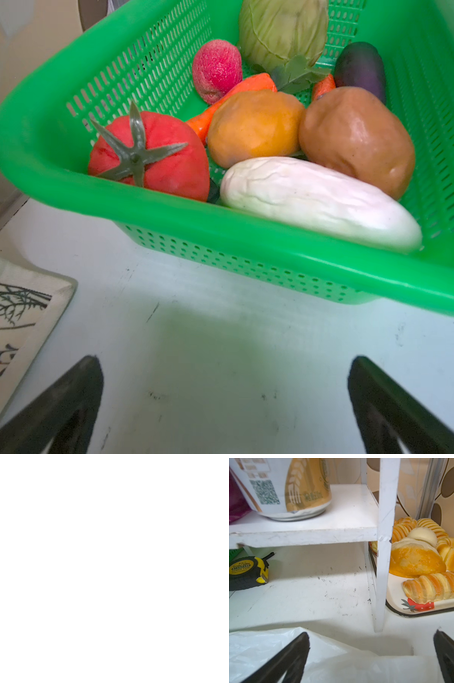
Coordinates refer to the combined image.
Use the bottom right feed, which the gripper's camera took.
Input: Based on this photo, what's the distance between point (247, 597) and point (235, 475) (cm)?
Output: ~25.1 cm
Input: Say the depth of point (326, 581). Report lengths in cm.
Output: ~29.6 cm
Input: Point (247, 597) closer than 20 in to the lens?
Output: yes
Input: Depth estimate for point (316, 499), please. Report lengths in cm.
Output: ~10.7 cm
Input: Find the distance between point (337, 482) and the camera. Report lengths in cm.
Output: ~41.1 cm
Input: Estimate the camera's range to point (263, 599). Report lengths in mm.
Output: ~287 mm
